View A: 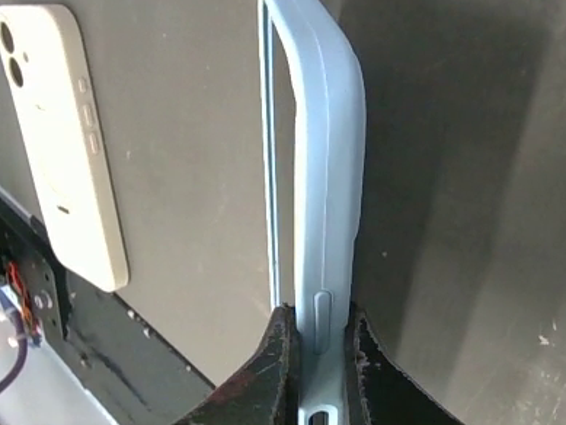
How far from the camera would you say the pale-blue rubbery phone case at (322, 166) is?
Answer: 11.2 cm.
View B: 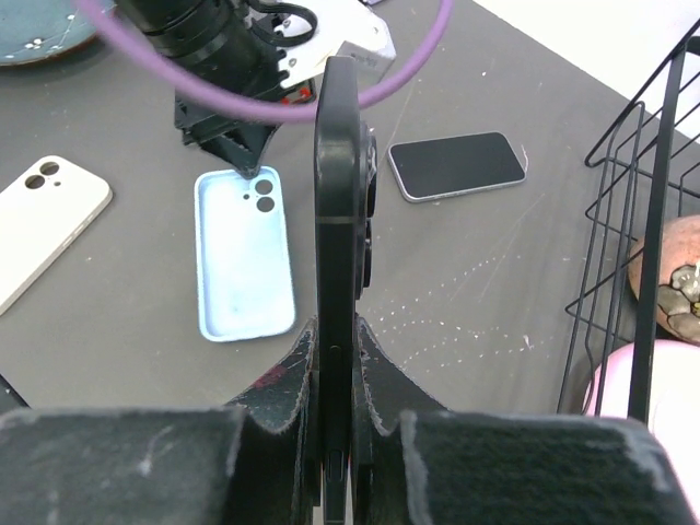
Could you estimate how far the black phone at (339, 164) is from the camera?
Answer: 7.5 cm.
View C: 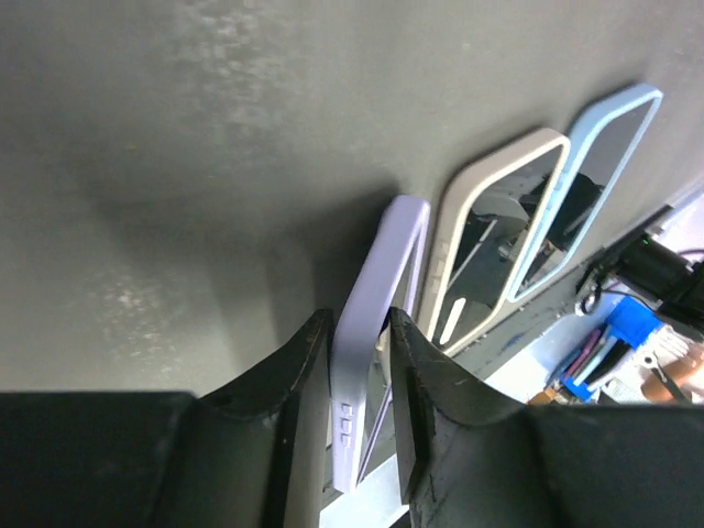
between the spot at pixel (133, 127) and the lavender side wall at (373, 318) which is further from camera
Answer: The lavender side wall at (373, 318).
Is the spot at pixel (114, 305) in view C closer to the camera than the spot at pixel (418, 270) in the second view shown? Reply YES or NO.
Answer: YES.
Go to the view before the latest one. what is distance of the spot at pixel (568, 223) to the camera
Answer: 45.9 cm.
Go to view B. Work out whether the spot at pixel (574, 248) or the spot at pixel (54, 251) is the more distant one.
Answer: The spot at pixel (574, 248).
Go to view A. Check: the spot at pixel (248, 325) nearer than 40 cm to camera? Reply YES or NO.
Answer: YES.
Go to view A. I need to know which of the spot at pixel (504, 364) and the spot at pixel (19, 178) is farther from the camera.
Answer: The spot at pixel (19, 178).
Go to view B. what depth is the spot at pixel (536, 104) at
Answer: 53.3 cm.
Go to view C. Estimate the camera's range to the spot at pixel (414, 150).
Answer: 15.1 cm.
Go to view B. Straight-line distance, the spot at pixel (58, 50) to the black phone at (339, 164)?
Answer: 51.4 cm.
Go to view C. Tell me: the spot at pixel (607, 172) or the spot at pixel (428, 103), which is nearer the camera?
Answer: The spot at pixel (428, 103).
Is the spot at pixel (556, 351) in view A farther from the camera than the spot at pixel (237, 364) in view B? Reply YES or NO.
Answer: NO.
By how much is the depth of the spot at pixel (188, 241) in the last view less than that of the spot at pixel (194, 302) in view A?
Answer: 16.9 cm.
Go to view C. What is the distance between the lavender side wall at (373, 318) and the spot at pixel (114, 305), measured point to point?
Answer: 6.8 cm.
